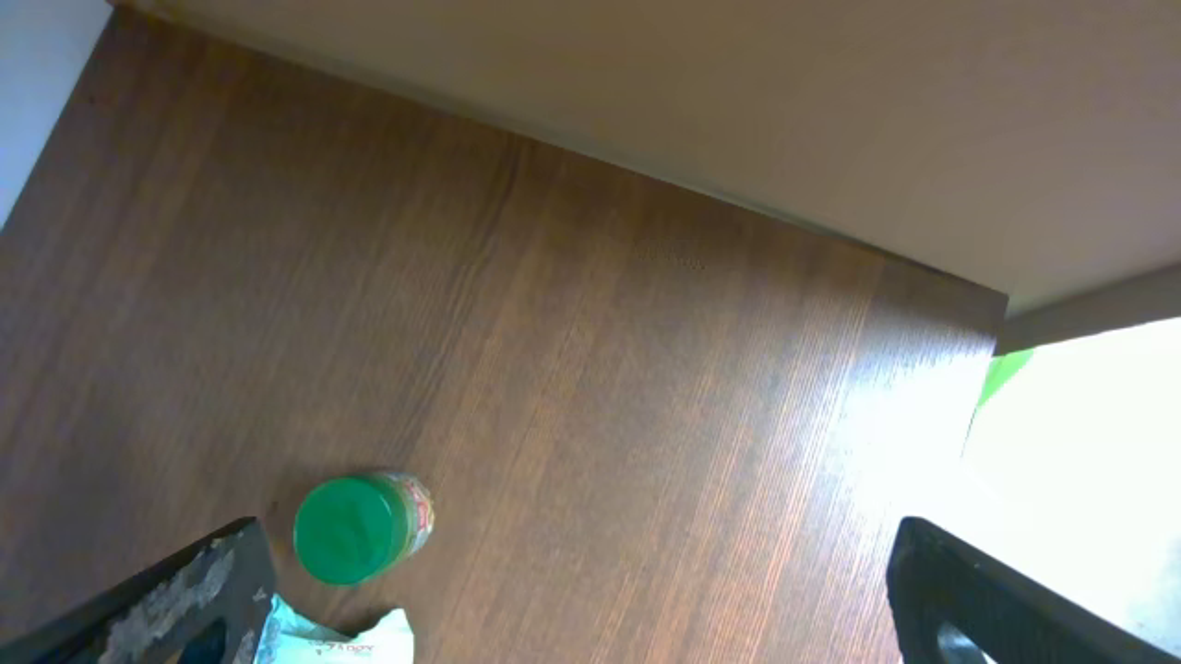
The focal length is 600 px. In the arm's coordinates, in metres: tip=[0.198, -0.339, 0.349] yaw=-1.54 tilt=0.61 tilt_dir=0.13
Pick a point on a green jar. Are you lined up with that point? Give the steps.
Green jar: at (366, 513)
Where the gripper would land, going straight down: (620, 459)
Error right in the picture ≈ -0.157 m
Error up in the picture ≈ -0.031 m
Picture right, in the arm's axes = (cos(yaw), sin(yaw)) = (cos(-1.54), sin(-1.54)) = (0.031, -1.000)
Picture up, in the arm's axes = (-sin(yaw), cos(yaw)) = (1.000, 0.031)
Move = error right · picture right + error up · picture up = -0.157 · (0.031, -1.000) + (-0.031) · (1.000, 0.031) = (-0.036, 0.156) m
New position = tip + move = (0.198, -0.339) + (-0.036, 0.156) = (0.162, -0.183) m
Distance to move = √((-0.036)² + 0.156²) = 0.160 m
Lined up (within 0.02 m)? 0.160 ≥ 0.02, so no
